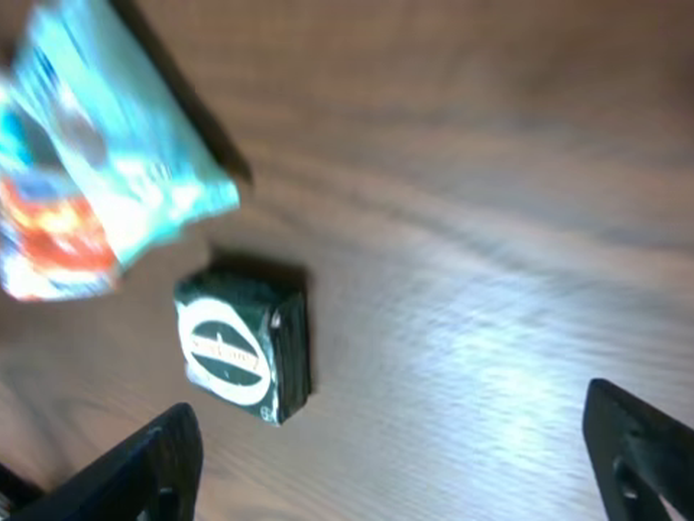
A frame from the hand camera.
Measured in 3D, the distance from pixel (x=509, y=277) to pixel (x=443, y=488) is 4.5in.
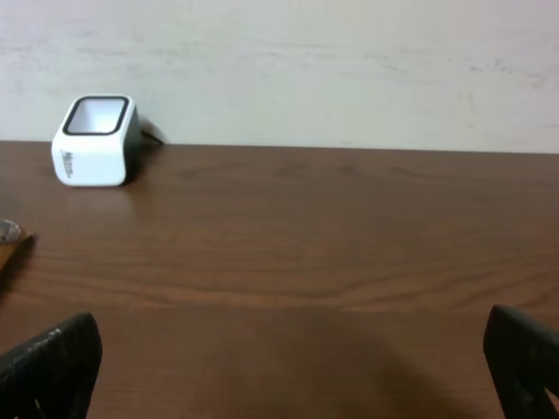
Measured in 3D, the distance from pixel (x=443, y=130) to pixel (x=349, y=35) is 8.3in.
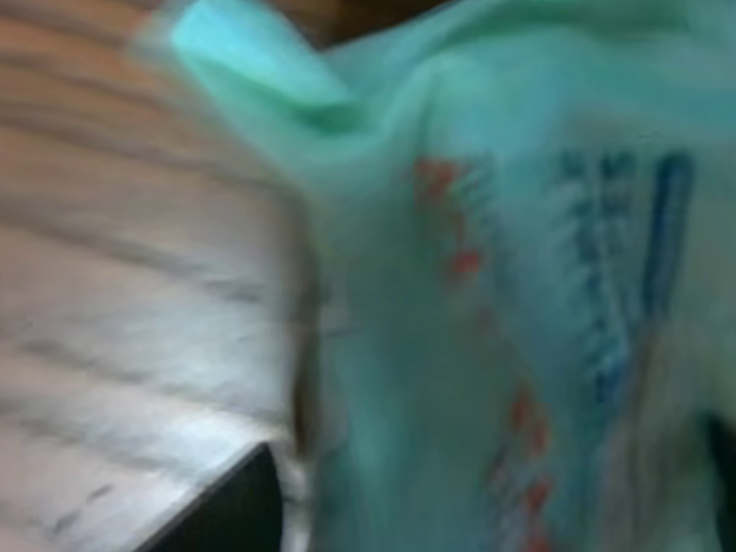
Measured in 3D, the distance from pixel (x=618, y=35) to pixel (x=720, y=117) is 0.7in.
